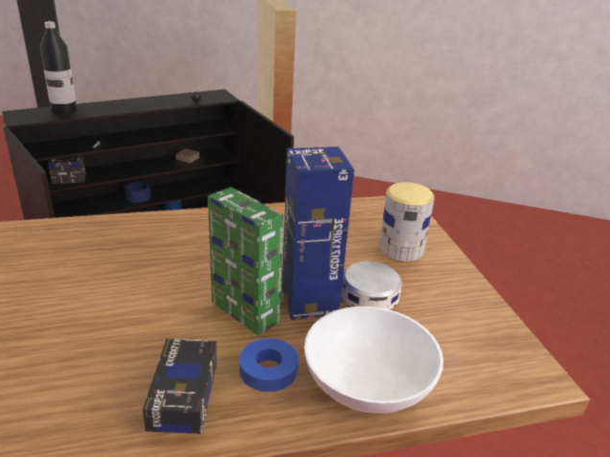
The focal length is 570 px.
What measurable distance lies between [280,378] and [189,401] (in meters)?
0.109

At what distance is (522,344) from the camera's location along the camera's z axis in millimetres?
750

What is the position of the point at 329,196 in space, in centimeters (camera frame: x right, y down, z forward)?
(2.9, -3.8, 68.2)

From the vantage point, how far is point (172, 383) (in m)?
0.615

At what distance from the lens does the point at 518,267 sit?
8.444 ft

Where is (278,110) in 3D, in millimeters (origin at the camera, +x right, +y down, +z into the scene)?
(-103, -464, 2239)

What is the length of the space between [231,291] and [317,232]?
143mm

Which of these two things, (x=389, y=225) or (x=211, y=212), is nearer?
(x=211, y=212)

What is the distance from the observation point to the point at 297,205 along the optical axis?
678 millimetres

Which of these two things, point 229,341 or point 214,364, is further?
point 229,341

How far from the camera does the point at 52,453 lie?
57.3 centimetres

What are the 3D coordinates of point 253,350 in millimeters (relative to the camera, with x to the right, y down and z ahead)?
(-63, 148, 687)

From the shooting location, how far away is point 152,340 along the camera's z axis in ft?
2.367

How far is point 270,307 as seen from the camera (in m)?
0.732

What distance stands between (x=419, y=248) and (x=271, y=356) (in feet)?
1.062

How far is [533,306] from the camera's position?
232.6 centimetres

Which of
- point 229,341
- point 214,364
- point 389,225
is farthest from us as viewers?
point 389,225

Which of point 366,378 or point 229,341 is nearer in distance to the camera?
point 366,378

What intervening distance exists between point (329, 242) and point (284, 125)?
1622 millimetres

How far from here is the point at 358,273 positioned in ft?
2.659

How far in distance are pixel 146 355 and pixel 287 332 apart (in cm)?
17.9

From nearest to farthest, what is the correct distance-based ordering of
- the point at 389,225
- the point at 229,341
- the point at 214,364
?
the point at 214,364 < the point at 229,341 < the point at 389,225

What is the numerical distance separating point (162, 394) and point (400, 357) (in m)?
0.287
